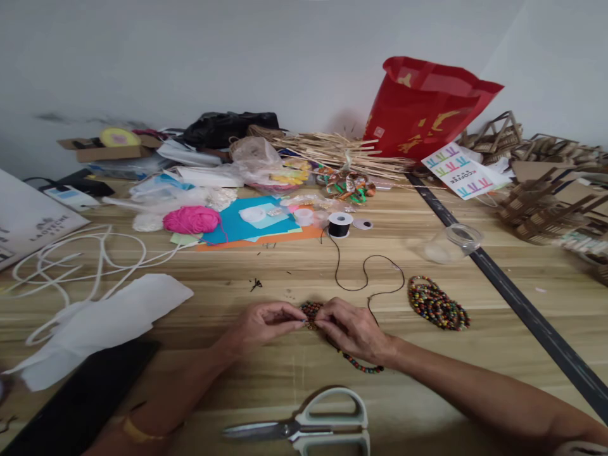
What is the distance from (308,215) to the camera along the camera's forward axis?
52.8 centimetres

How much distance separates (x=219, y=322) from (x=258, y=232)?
0.866ft

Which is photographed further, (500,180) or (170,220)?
(500,180)

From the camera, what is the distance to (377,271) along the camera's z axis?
40.9 centimetres

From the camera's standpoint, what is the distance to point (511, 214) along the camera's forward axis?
0.525 meters

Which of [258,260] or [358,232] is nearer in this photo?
[258,260]

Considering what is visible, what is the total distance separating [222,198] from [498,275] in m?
0.754

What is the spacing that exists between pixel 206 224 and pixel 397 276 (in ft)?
1.526

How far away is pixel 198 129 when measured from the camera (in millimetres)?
639

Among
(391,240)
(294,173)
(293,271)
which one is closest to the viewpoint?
(293,271)

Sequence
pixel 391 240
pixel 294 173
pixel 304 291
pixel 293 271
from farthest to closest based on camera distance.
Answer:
pixel 294 173 > pixel 391 240 > pixel 293 271 > pixel 304 291

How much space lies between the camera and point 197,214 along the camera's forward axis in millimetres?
498

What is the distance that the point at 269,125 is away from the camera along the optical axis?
74.6 centimetres

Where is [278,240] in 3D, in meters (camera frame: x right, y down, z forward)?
(-0.058, 0.042, 0.496)

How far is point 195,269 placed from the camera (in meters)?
0.435

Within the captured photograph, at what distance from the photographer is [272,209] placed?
23.23 inches

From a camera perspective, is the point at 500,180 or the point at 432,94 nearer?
the point at 432,94

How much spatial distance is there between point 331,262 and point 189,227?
338 millimetres

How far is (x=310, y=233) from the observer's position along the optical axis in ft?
1.681

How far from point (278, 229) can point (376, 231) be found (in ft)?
0.864

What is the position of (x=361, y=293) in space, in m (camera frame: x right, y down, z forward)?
(0.113, 0.172, 0.369)

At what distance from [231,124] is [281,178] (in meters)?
0.289

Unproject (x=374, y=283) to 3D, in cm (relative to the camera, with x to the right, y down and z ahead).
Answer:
(14.7, 15.3, 38.5)
